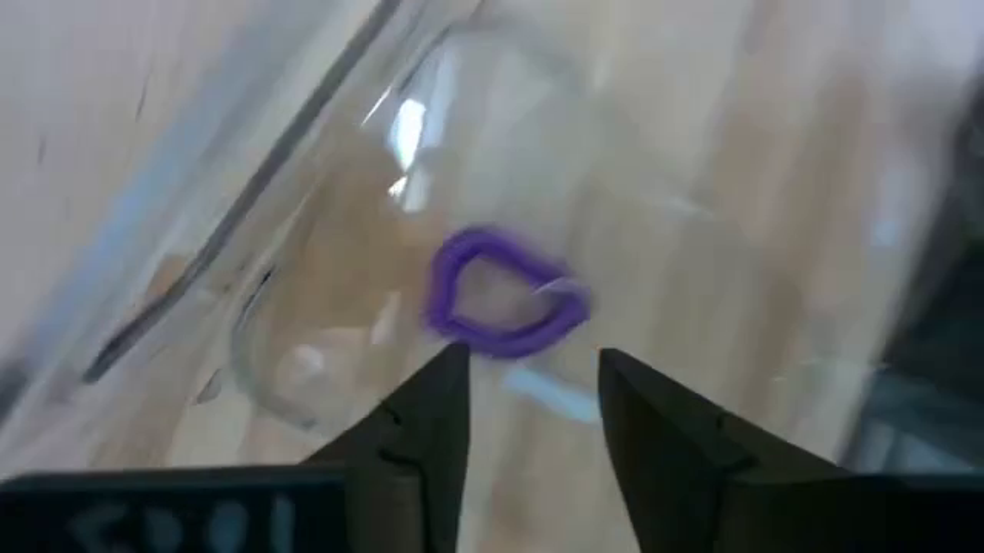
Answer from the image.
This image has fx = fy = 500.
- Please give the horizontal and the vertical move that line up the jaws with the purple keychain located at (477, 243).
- 1.7 centimeters left; 1.1 centimeters up
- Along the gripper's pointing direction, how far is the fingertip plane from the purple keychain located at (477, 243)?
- 6.3 centimeters
